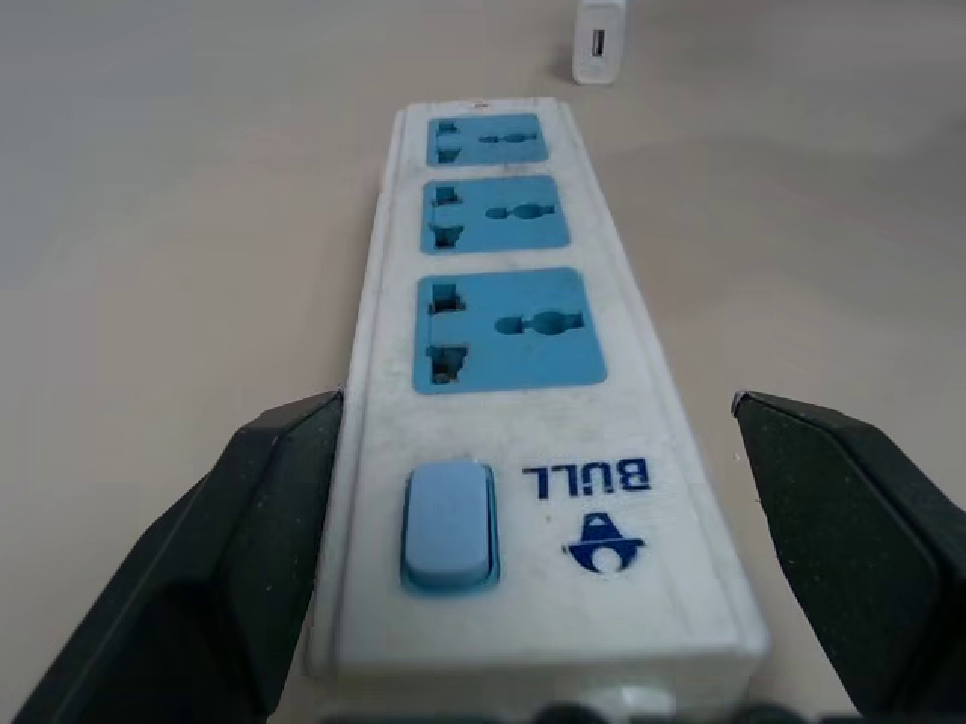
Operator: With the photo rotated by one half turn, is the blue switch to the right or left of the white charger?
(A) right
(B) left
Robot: (A) right
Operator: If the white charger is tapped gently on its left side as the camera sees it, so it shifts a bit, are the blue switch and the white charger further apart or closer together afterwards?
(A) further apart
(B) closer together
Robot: (A) further apart
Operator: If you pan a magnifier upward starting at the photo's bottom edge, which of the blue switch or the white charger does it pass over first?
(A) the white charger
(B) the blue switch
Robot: (B) the blue switch
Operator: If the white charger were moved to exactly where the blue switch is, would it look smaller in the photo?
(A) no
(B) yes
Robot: (A) no
